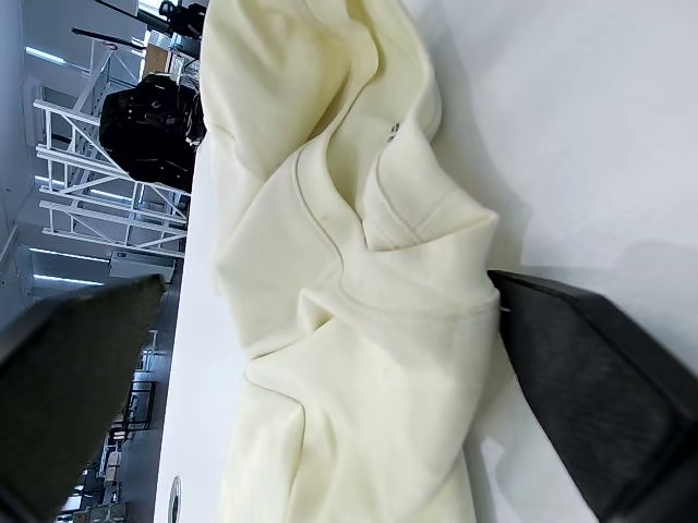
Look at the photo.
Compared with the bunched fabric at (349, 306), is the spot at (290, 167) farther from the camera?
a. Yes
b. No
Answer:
a
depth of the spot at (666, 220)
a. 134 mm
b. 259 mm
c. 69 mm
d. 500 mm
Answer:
c
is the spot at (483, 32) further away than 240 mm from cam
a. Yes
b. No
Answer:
b
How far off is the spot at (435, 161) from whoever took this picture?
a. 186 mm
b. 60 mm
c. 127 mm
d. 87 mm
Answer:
d
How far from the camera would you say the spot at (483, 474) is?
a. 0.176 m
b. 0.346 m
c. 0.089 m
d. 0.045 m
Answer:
c
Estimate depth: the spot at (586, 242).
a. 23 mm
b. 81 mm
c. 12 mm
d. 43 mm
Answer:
b
